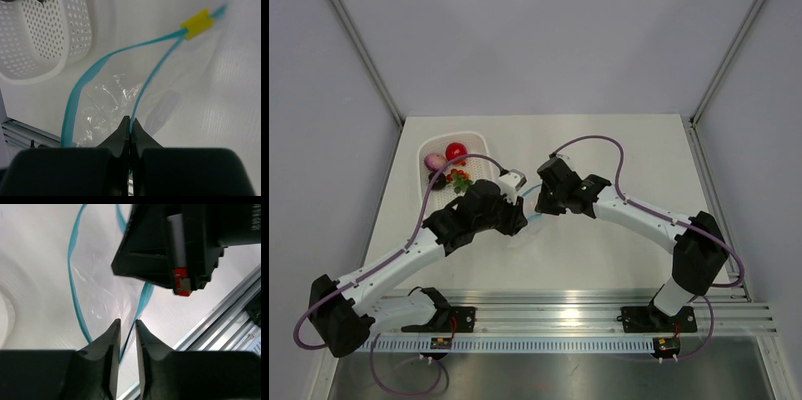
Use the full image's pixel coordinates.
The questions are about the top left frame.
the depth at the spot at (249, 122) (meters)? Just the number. 0.229
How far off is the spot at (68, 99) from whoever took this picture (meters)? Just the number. 0.383
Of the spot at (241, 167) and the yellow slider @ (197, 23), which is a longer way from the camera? yellow slider @ (197, 23)
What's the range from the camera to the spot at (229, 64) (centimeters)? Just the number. 22.0
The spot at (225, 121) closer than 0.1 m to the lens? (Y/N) N.
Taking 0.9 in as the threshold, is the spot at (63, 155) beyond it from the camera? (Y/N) Y.
